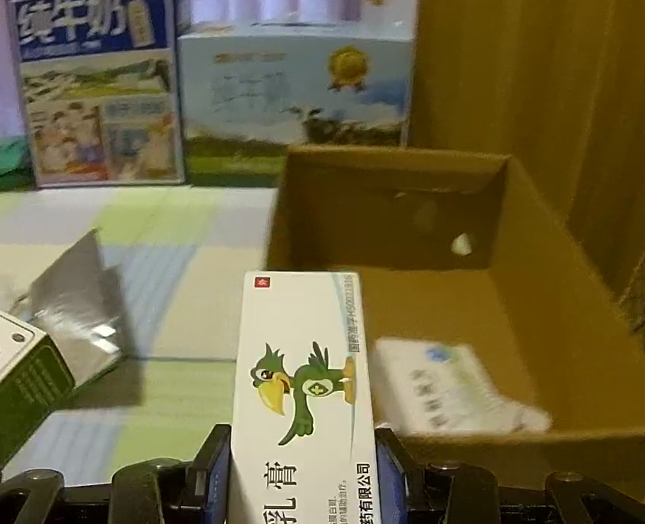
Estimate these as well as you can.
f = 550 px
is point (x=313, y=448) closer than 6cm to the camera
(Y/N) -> N.
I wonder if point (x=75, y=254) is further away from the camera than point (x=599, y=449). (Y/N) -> Y.
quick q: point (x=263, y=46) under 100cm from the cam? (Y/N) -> Y.
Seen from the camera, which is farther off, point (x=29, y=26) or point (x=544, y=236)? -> Point (x=29, y=26).
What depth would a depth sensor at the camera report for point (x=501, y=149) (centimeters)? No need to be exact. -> 85cm.
